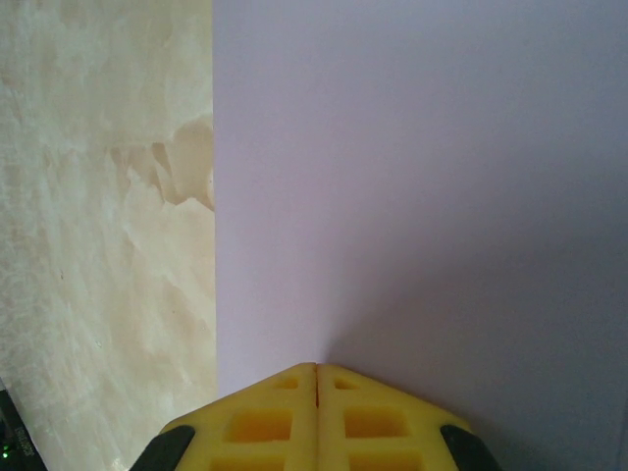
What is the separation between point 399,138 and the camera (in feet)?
0.242

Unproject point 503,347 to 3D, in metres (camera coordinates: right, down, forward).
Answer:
(0.033, 0.019, 0.066)

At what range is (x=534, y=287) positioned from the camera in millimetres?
61

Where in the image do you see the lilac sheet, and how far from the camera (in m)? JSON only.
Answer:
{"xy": [422, 196], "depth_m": 0.072}

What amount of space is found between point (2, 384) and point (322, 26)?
514 millimetres

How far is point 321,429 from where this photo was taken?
0.209 feet

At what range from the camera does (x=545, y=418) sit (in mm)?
63

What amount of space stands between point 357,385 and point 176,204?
8.7 cm

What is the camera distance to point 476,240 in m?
0.067

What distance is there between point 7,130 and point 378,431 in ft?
1.063

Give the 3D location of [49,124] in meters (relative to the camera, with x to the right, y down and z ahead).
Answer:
(-0.145, -0.063, 0.209)

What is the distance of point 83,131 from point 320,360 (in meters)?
0.158

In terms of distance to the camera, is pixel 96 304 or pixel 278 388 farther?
pixel 96 304

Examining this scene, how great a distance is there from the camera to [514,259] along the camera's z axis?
0.063m

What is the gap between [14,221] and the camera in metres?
0.291

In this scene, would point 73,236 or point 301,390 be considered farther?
point 73,236

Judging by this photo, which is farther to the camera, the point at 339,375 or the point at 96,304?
the point at 96,304

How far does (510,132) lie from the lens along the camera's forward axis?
61 millimetres
